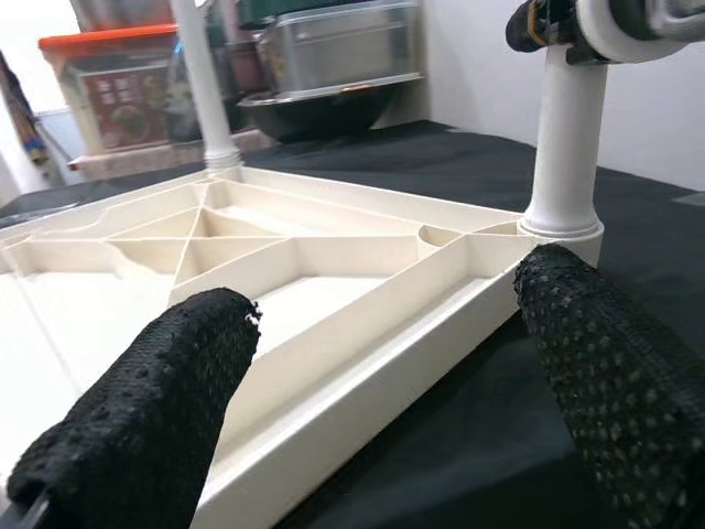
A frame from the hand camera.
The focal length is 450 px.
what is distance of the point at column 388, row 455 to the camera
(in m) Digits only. 0.18
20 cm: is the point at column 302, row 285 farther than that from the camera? Yes
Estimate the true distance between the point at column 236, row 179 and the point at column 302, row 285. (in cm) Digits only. 30
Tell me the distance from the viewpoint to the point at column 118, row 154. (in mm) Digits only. 1088
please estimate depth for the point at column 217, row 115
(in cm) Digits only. 56
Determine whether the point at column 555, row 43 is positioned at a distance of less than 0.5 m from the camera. Yes
